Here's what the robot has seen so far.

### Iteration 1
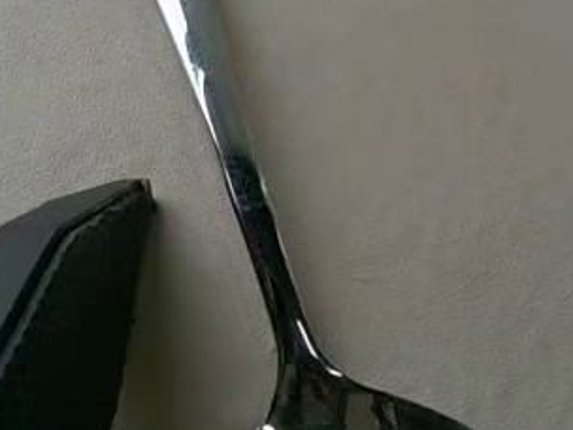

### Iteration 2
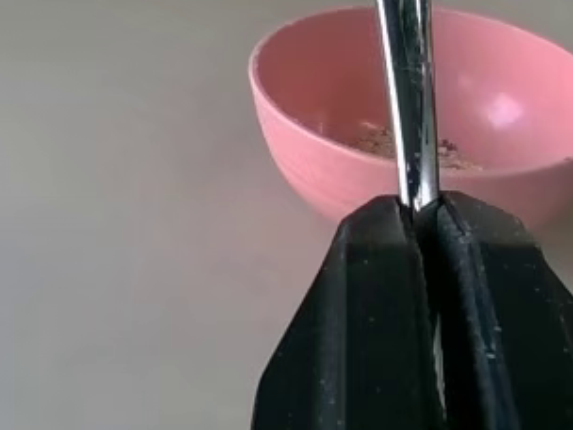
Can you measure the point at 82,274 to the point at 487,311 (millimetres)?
200 mm
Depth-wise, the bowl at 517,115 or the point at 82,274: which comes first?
the point at 82,274
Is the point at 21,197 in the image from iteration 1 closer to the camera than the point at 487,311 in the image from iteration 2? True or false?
false
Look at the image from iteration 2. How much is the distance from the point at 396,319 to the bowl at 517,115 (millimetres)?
241 mm
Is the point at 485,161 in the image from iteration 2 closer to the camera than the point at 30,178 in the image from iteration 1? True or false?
false
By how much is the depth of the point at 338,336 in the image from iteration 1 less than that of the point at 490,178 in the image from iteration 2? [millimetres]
115 mm
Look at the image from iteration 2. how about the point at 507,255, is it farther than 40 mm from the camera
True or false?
true
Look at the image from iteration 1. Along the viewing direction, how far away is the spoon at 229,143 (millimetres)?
106 mm
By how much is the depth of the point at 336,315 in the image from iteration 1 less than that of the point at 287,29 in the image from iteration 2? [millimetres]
184 mm
